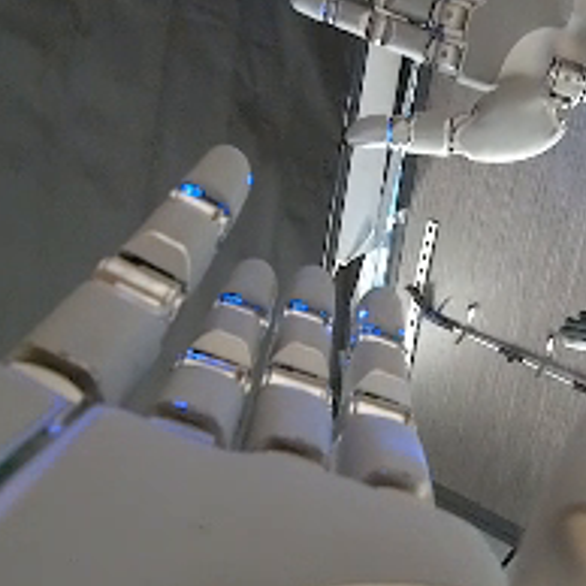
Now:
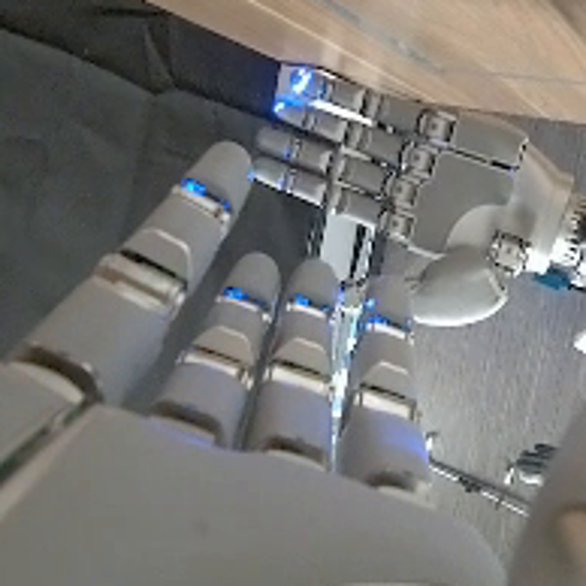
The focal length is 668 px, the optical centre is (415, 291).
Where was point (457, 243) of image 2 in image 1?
[511, 73]
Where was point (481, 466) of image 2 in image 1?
[524, 335]
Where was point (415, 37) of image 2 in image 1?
out of view
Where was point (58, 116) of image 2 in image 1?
out of view
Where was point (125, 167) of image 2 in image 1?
[156, 25]
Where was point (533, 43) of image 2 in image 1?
out of view
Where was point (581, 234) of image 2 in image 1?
out of view
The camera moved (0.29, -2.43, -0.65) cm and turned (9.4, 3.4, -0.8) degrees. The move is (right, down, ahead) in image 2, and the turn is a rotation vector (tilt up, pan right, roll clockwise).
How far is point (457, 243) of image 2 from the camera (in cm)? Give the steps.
In image 1: (511, 73)
Lens distortion: small, but non-square pixels can throw off triangulation
Estimated depth: about 40.0 cm
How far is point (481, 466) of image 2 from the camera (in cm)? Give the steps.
In image 1: (524, 335)
Lens distortion: small, but non-square pixels can throw off triangulation
Estimated depth: about 184.6 cm
